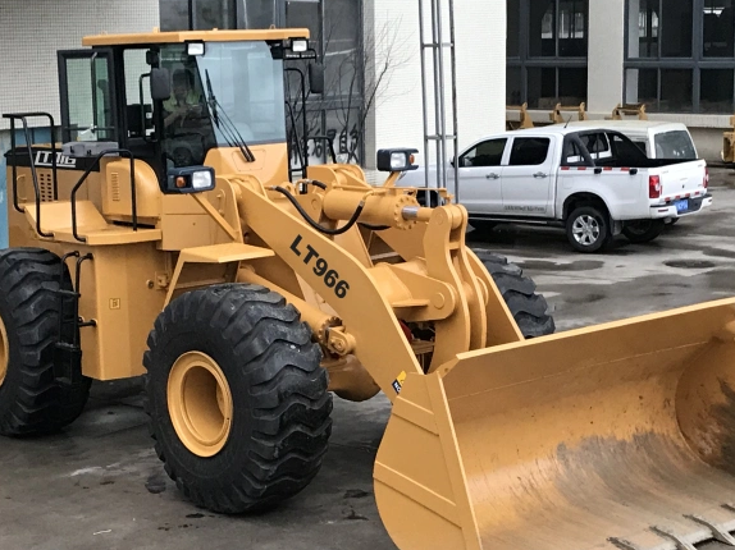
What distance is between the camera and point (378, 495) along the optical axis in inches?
275

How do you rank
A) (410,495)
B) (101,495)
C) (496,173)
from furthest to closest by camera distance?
(496,173) → (101,495) → (410,495)

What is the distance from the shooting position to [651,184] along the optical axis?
18050 millimetres

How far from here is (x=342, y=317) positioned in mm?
7998

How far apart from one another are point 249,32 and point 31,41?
22.2ft

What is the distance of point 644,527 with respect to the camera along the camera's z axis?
7.47m

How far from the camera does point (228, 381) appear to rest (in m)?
7.80

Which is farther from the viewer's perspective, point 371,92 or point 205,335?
point 371,92

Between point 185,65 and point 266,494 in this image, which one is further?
point 185,65

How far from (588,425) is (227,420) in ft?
6.78

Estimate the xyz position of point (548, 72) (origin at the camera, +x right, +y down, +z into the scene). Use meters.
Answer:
(4.35, -4.87, 33.41)

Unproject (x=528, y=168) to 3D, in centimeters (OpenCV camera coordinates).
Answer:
(221, -147, 1915)

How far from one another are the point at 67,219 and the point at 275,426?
3.00m

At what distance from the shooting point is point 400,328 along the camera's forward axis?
25.1 ft

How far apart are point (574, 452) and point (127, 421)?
3751 mm

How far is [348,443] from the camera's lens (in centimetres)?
955

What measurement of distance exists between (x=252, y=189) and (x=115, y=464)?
2.03 meters

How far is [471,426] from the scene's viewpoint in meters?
7.42

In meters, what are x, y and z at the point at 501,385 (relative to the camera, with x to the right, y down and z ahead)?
(0.71, 0.58, 7.32)

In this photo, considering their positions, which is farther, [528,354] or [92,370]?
[92,370]

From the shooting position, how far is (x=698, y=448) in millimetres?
8285

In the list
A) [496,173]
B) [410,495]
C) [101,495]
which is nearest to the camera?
[410,495]

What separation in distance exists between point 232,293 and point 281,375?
2.12 feet
